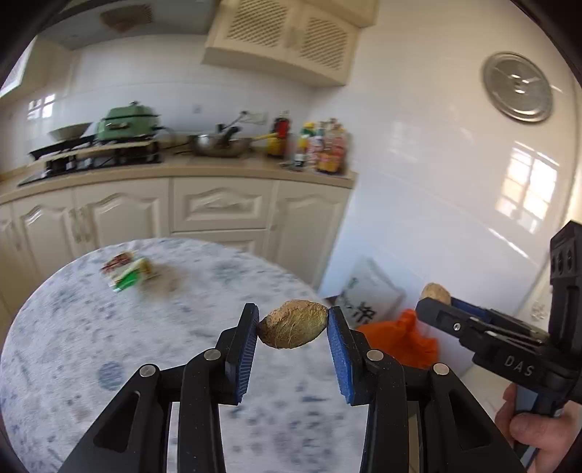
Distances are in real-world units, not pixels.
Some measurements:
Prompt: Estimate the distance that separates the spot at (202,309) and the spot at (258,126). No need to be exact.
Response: I get 126 centimeters.

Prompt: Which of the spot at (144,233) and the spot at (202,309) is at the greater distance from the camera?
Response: That's the spot at (144,233).

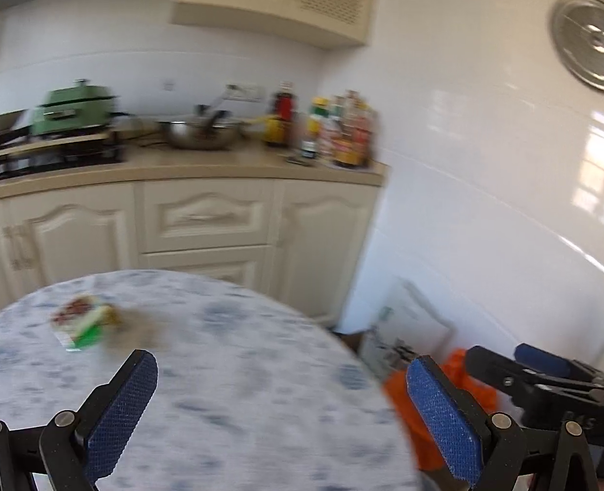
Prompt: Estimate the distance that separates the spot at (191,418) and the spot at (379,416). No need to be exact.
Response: I get 19 centimeters.

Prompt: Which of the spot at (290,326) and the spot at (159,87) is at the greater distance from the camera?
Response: That's the spot at (159,87).

